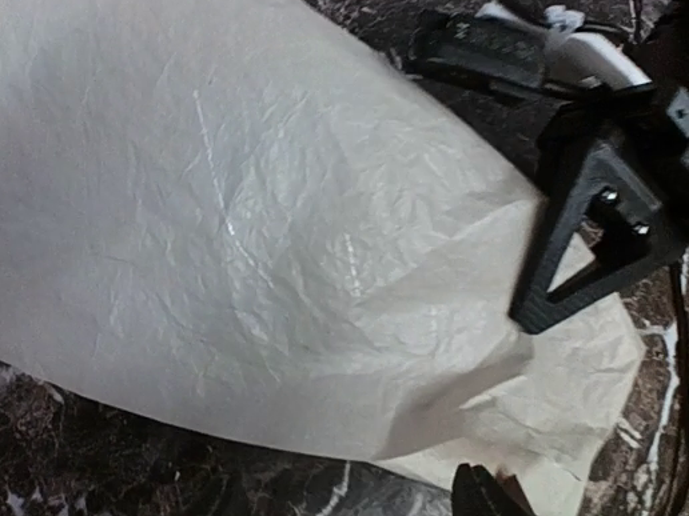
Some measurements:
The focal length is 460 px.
Tell me the distance between the camera and the point at 596,504. [cm] Leave out the unit. -> 17.9
I need the actual distance from the point at 472,335 to the point at 405,312, not the on-screen one. [cm] Leave out the unit. -> 3.0
Which has the lower depth value, the point at 685,179 or the point at 472,335? -> point at 685,179
Tell me how far it is between the point at 685,179 and the point at 285,40. [cm] Leave out the unit. -> 15.1
